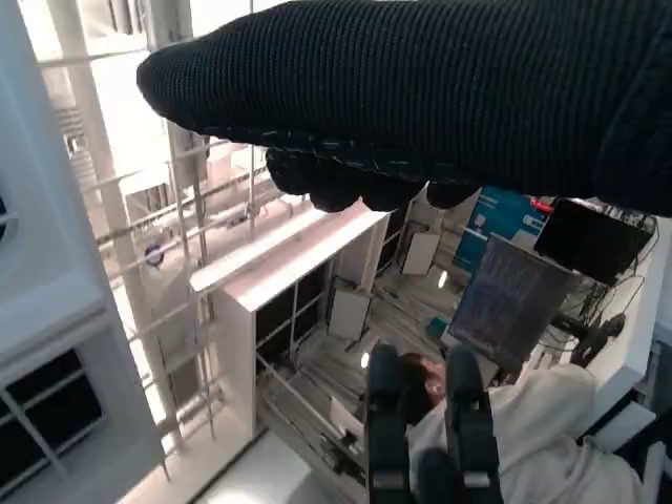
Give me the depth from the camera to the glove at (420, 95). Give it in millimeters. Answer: About 63 millimeters from the camera.
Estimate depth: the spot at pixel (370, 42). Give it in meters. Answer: Maybe 0.064 meters.
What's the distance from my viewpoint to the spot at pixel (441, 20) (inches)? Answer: The camera is 2.4 inches from the spot at pixel (441, 20).
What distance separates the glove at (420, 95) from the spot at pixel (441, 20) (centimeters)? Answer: About 1.0 centimeters apart.
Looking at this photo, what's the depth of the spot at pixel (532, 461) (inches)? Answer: About 27.4 inches from the camera.
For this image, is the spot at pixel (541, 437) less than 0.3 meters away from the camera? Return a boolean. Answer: false
